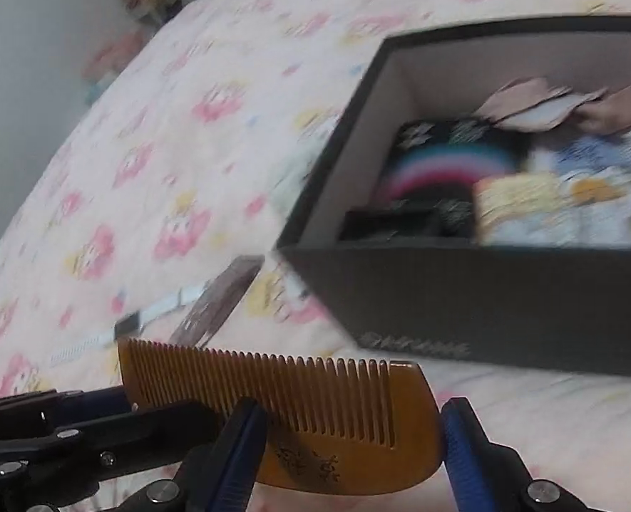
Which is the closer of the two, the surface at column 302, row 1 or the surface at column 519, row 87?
surface at column 519, row 87

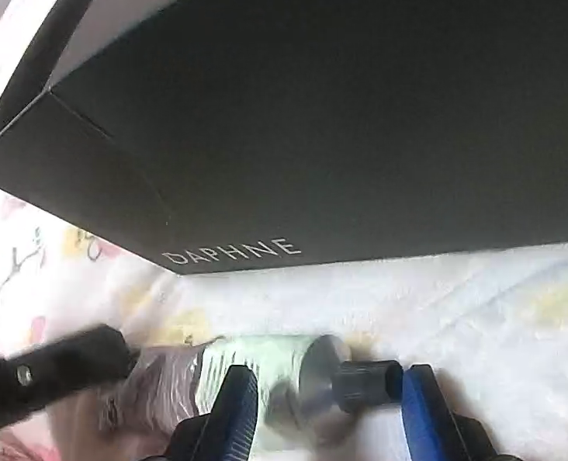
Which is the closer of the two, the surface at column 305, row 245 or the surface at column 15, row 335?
surface at column 305, row 245

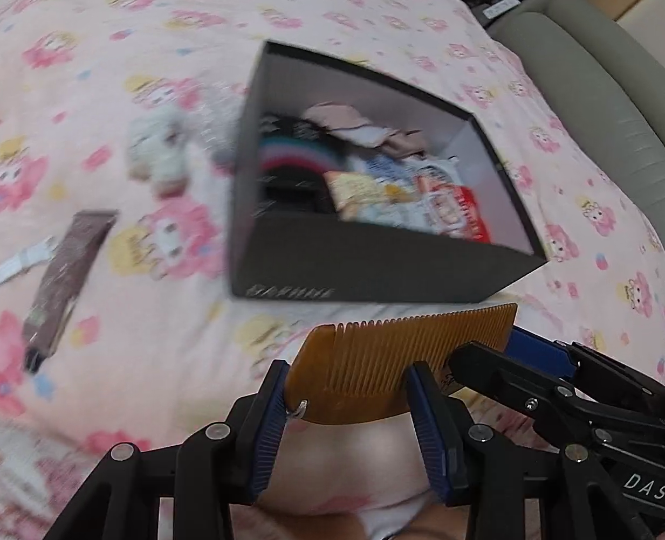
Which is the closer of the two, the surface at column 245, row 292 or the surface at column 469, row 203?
surface at column 245, row 292

